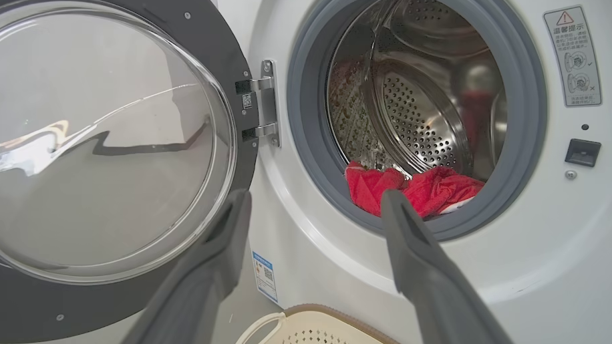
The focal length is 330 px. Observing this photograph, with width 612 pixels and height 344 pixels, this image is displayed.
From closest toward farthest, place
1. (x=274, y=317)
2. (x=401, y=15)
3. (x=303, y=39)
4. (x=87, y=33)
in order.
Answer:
(x=87, y=33) < (x=303, y=39) < (x=274, y=317) < (x=401, y=15)

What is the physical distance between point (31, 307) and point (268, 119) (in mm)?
378

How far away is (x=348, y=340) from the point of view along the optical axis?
0.532 meters

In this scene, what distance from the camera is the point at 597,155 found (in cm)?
26.8

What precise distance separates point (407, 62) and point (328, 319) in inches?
21.75

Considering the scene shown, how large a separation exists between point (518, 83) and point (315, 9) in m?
0.252

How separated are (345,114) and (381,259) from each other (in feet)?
1.195

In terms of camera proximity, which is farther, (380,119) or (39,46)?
(380,119)

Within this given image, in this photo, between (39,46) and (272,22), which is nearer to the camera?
(39,46)

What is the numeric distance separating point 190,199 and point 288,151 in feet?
0.563

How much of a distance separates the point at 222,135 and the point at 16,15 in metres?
0.253

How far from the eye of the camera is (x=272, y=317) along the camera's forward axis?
51.9cm

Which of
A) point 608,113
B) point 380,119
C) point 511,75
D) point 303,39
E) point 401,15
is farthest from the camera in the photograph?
point 380,119

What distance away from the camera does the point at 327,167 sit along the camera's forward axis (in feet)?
1.707

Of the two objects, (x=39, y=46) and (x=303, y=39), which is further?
(x=303, y=39)

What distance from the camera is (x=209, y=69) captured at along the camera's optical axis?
0.446 meters

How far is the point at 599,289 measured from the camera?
11.05 inches

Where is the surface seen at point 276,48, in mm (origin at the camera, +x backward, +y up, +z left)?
(-485, 183, 46)

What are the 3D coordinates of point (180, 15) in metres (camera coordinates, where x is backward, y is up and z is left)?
(-0.401, 0.194, 0.156)

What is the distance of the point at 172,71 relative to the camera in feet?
1.352

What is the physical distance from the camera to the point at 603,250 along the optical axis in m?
0.270

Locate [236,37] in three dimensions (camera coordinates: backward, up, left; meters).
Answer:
(-0.512, 0.211, 0.111)

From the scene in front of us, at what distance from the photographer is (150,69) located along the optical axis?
1.290 ft
